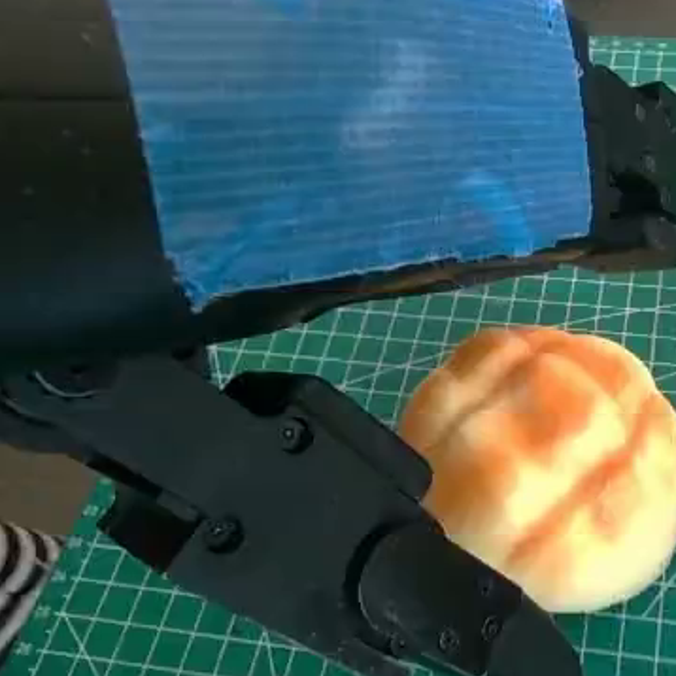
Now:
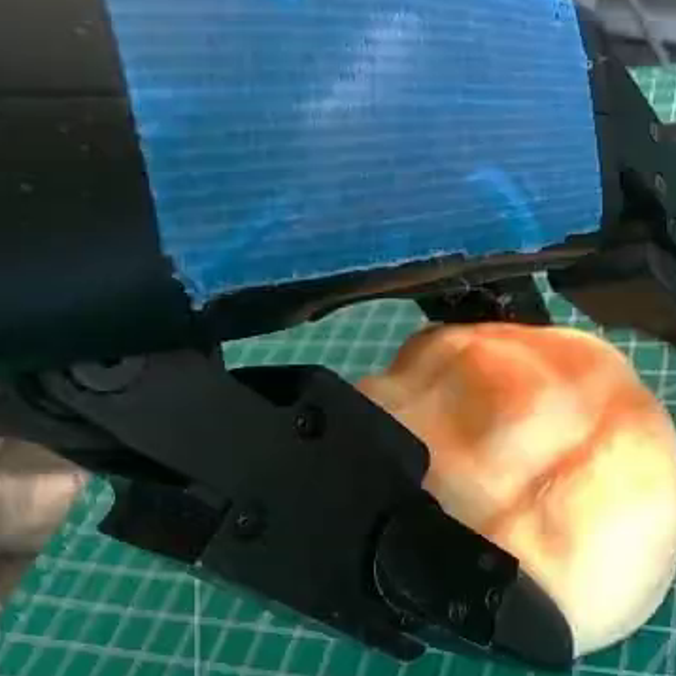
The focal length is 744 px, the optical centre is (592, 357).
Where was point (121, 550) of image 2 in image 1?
hidden
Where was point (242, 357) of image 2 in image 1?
hidden
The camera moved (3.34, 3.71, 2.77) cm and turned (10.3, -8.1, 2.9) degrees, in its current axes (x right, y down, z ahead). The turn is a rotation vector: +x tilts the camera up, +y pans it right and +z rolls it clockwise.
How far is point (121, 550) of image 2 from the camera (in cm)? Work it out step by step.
Match in image 1: hidden, so can't triangulate
Estimated depth ≈ 19.6 cm
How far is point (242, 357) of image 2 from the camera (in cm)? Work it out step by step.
Match in image 1: hidden, so can't triangulate
Estimated depth ≈ 23.6 cm
